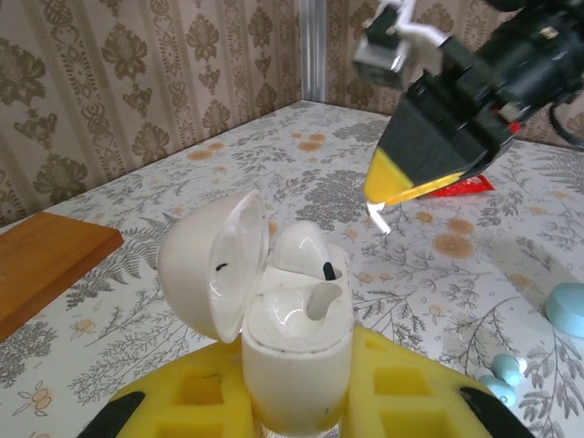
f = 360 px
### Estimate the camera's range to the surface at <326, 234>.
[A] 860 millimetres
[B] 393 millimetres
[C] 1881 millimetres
B

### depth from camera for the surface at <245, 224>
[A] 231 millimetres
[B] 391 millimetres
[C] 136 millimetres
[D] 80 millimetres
D

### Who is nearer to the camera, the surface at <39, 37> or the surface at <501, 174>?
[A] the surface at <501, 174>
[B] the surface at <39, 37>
B

